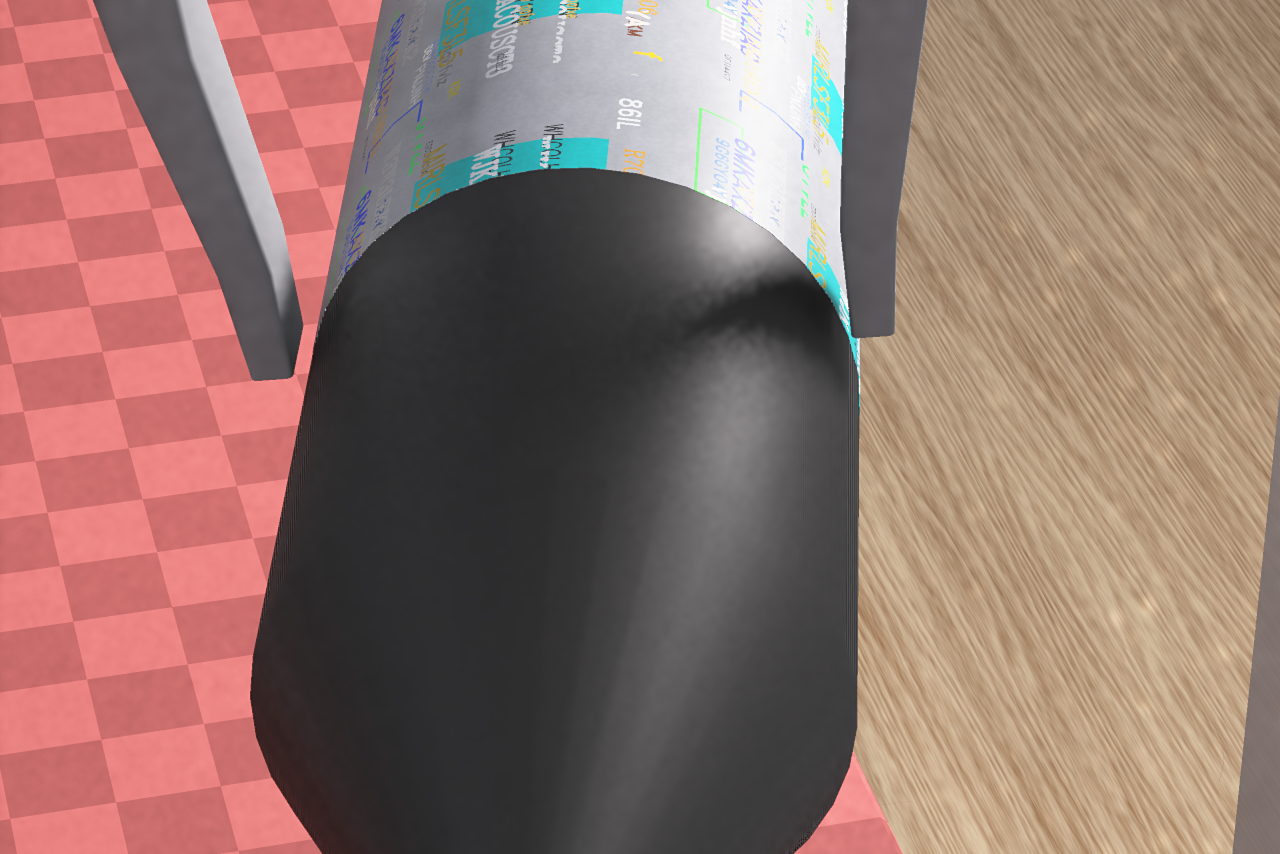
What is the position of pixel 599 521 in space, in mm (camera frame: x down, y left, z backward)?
(13, 6, -557)

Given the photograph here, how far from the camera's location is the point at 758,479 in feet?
1.89

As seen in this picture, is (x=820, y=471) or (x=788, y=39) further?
(x=788, y=39)

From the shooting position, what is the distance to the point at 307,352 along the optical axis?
113.6 cm

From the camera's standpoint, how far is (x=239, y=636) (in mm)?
1024

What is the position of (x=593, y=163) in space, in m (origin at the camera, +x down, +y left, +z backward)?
(-0.041, 0.007, -0.624)

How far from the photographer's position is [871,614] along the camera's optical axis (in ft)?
7.70

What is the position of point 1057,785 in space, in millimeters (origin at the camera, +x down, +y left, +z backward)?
(196, -228, -2213)

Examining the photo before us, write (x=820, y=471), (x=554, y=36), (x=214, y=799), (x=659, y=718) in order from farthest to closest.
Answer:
(x=214, y=799) > (x=554, y=36) > (x=820, y=471) > (x=659, y=718)

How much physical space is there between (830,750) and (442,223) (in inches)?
4.13

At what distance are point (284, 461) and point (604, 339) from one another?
51.2 centimetres

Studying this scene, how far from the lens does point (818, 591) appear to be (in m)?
0.57

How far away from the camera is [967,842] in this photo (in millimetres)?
2172

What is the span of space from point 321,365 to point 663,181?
0.196ft

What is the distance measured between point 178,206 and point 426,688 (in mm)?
671

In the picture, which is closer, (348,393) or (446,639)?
(446,639)

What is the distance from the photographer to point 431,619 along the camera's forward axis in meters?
0.55

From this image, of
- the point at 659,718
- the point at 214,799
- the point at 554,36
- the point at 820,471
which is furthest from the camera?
the point at 214,799

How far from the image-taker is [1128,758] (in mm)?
2233

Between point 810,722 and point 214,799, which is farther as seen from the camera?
point 214,799

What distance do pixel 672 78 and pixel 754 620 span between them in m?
0.12

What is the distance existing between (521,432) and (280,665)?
4.8 centimetres

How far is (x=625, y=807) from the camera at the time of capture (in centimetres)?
54.2
